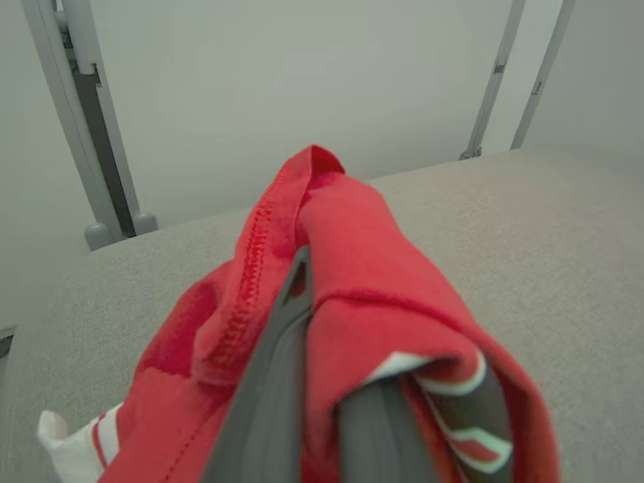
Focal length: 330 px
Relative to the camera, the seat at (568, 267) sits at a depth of 33.9cm.
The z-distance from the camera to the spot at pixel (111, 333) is 25.6cm.
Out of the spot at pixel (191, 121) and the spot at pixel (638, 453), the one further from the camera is the spot at pixel (191, 121).
